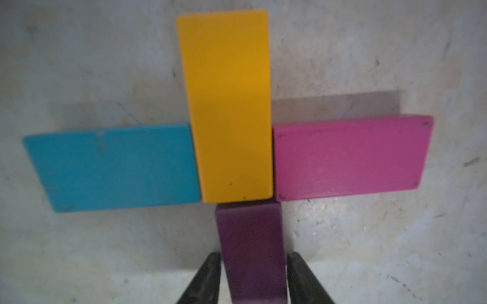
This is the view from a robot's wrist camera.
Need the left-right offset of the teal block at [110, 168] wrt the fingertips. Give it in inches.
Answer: left 2.0
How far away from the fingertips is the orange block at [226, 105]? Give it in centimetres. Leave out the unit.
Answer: 7.8
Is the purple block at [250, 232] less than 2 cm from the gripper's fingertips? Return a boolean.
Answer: False
